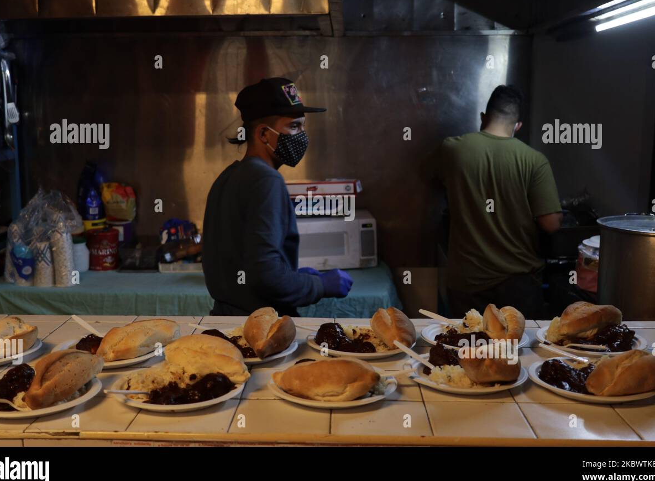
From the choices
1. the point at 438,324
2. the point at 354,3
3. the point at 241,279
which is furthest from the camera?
the point at 354,3

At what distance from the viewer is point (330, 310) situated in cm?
386

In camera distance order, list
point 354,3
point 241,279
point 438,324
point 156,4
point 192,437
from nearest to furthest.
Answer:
point 192,437 < point 438,324 < point 241,279 < point 156,4 < point 354,3

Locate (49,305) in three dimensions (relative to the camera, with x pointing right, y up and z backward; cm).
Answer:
(-159, -37, -386)

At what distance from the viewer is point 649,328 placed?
6.82 feet

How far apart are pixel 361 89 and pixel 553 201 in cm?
153

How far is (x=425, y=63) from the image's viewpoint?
4472mm

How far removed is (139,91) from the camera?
4534mm

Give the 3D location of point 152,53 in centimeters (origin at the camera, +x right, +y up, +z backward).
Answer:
(-117, 125, -448)

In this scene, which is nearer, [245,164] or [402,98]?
[245,164]

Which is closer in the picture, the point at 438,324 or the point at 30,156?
the point at 438,324

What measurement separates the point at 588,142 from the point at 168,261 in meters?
2.71

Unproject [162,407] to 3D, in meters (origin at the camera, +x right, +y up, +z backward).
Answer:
(-0.35, -0.36, -1.44)

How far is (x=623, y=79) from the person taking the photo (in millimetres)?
3825

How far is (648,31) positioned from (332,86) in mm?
1913

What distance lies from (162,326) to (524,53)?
3.50 metres

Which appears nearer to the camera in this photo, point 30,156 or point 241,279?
point 241,279

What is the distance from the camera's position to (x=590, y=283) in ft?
10.3

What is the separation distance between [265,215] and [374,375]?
1.09 m

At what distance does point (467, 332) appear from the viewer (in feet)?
6.12

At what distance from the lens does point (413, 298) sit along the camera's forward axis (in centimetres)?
473

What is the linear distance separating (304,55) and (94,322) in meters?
2.84
